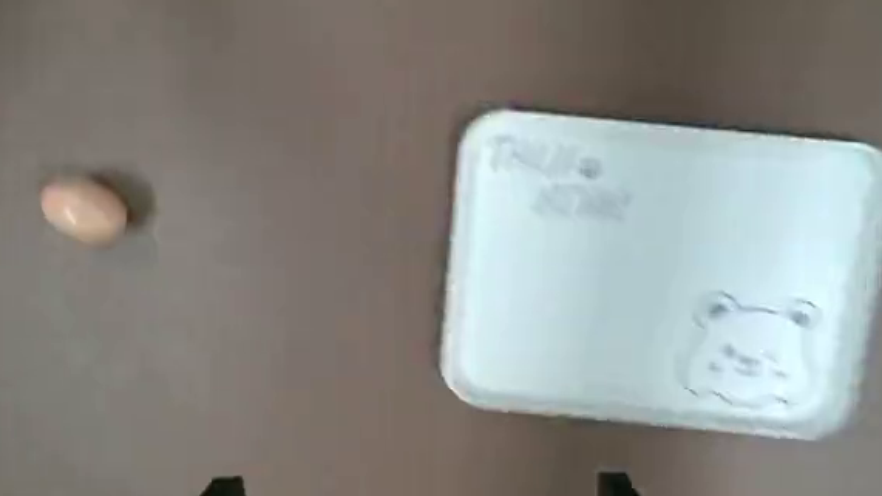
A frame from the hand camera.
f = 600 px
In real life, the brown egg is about 2.5 inches long.
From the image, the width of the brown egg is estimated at 1.7 inches.
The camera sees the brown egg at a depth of 16.8 inches.
